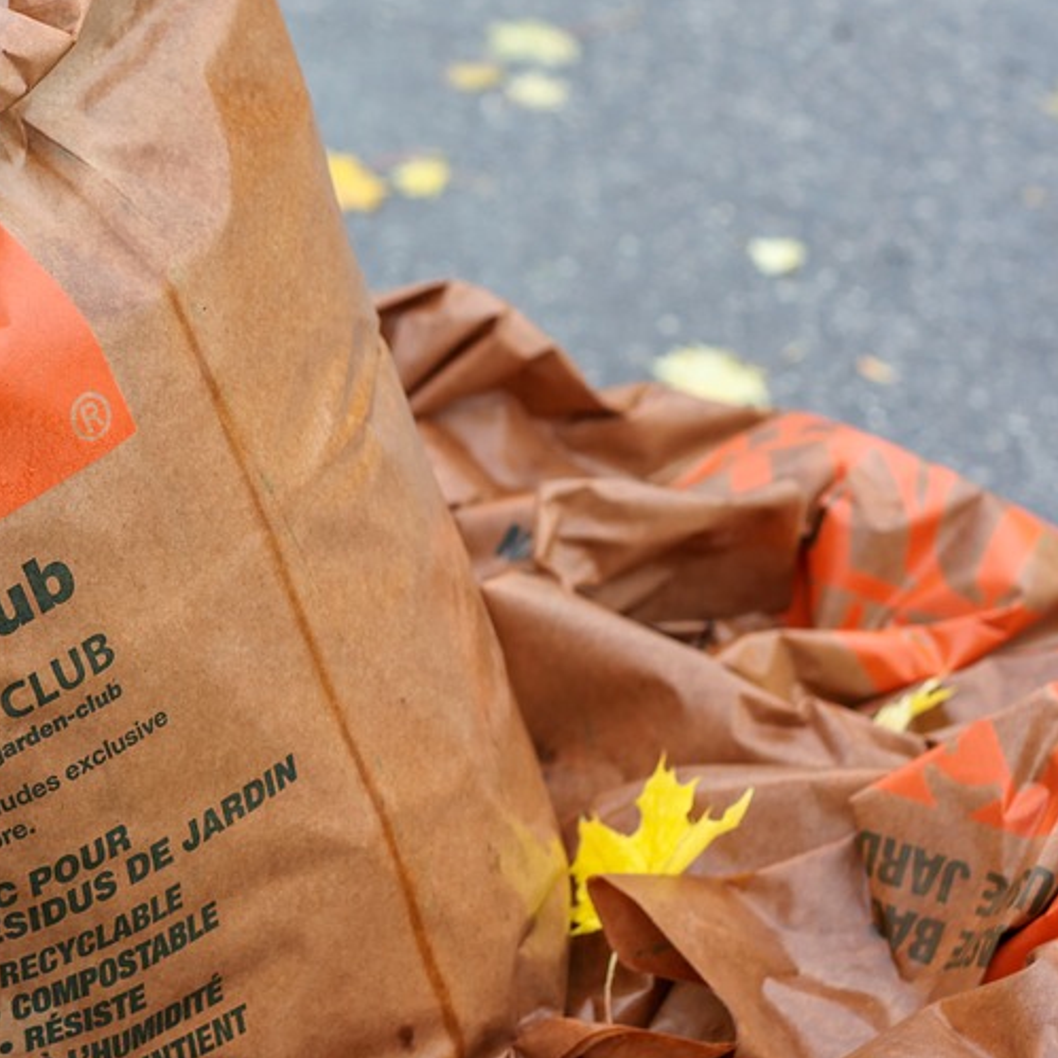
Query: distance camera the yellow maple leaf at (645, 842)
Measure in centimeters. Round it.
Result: ~156 centimeters
